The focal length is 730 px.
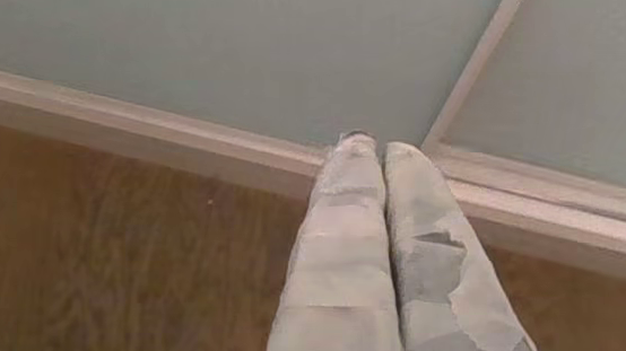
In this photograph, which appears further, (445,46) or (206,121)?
(206,121)

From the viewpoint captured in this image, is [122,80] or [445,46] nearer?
[445,46]

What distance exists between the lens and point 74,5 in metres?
0.594

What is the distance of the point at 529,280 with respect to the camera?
0.793 m

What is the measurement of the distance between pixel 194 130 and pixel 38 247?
0.649ft

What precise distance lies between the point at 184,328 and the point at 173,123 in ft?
0.674

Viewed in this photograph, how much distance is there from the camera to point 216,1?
54.9 centimetres

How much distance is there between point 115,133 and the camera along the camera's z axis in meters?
0.758

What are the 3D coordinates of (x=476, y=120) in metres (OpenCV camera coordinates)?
(0.137, -0.046, 0.615)

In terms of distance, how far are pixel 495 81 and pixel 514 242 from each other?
0.912 ft

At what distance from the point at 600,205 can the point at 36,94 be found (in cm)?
56.8

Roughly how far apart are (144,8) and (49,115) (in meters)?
0.236

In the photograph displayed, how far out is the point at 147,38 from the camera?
0.617 meters

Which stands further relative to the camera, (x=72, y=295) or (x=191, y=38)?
(x=72, y=295)

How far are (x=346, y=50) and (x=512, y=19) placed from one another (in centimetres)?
13.5

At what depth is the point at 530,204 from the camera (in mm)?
726

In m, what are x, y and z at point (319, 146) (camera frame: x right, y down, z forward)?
(0.006, -0.028, 0.718)

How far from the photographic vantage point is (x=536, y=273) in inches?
31.40

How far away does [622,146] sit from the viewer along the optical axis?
2.008 feet

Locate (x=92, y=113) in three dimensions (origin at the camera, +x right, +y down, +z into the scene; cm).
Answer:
(-22.4, -6.2, 73.5)

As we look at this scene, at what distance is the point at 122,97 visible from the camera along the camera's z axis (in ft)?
2.372
